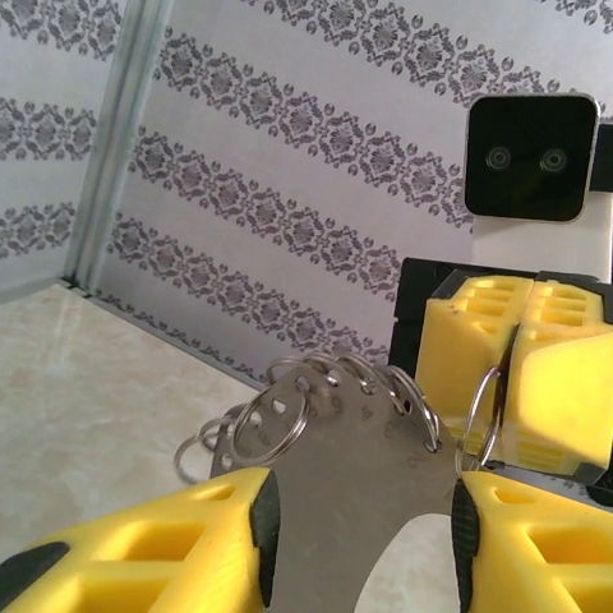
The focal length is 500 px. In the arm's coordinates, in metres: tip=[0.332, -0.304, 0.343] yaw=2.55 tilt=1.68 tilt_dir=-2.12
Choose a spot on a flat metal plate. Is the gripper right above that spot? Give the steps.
Flat metal plate: at (345, 471)
Where the gripper would land: below the image
Gap right in the image: about 0.003 m
Gap up in the image: about 0.031 m
Image right, in the arm's axes = (cos(yaw), sin(yaw)) = (cos(2.55), sin(2.55)) = (-0.830, 0.558)
Image up, in the arm's axes = (-sin(yaw), cos(yaw)) = (-0.558, -0.830)
Move = gap right * image right + gap up * image up = 0.003 * (-0.830, 0.558) + 0.031 * (-0.558, -0.830) = (-0.020, -0.024) m
Target = tip + move = (0.332, -0.304) + (-0.020, -0.024) = (0.312, -0.328) m
Distance to move = sqrt((-0.020)^2 + (-0.024)^2) = 0.031 m
Lined up (within 0.02 m)? 0.031 >= 0.02, so no
